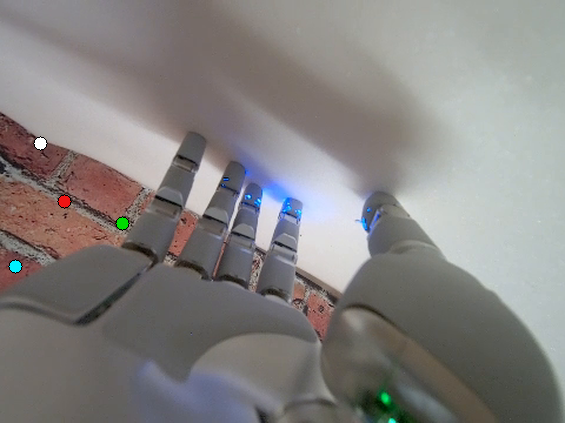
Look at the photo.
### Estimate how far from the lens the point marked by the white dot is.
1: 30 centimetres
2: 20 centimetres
1

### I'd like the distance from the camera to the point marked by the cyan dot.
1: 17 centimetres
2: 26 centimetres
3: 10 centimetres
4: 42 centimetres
2

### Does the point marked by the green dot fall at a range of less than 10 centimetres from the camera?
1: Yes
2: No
2

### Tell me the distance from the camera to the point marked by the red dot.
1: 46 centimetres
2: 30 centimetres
2

